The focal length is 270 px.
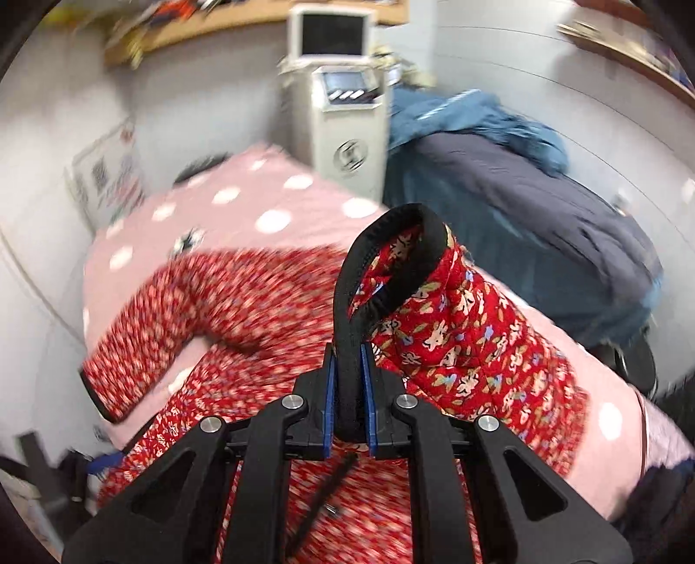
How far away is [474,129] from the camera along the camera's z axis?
111.9 centimetres

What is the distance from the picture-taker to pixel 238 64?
94.3 cm

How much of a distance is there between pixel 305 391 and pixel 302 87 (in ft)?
3.463

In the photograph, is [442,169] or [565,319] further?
[442,169]

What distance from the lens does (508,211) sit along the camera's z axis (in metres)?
0.768

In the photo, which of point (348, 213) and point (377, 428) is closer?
point (377, 428)

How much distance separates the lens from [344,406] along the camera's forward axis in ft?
0.305

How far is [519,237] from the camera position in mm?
742

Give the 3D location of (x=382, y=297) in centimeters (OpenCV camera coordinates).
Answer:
(1.7, 0.7, 12.3)

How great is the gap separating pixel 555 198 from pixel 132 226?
53.18 inches

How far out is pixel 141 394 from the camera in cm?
26.3

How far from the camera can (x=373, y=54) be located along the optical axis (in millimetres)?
849

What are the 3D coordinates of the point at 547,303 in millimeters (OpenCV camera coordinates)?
(651, 70, 679)

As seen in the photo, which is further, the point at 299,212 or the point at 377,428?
the point at 299,212

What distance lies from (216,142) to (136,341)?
1.337 m

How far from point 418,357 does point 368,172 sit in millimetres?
1085

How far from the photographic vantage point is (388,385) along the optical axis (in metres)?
0.090
